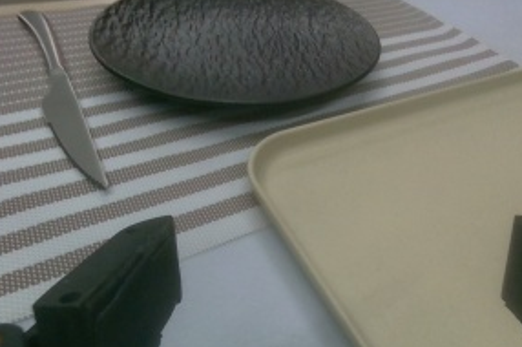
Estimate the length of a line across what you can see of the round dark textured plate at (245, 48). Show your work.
Real size ≈ 20.1 cm
Edges: (92, 47), (380, 47)
Apparent size = 380 - 92 = 288 px
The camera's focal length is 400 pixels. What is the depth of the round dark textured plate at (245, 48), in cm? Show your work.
Depth = focal length * real size / apparent size = 400 * 20.1 / 288 = 27.9 cm
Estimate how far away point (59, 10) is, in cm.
33.7
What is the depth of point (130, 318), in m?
0.07
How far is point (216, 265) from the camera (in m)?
0.18
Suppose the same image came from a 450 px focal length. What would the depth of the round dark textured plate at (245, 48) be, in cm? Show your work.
Depth = focal length * real size / apparent size = 450 * 20.1 / 288 = 31.4 cm
